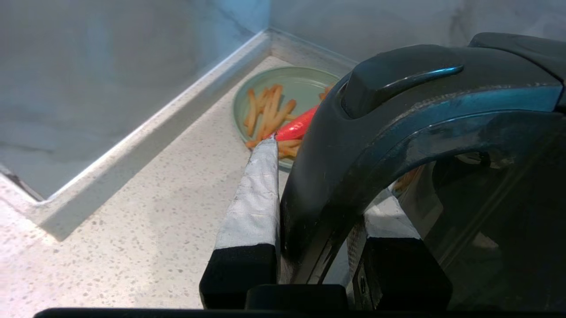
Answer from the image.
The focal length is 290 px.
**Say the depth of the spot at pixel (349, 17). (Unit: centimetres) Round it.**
39 centimetres

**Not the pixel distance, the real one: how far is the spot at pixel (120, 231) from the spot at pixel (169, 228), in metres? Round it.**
0.05 metres

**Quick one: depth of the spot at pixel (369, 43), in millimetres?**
404 millimetres

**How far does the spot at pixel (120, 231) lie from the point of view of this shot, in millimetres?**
313 millimetres

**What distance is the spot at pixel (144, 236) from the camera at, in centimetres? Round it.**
31 centimetres

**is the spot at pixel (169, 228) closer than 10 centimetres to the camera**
no

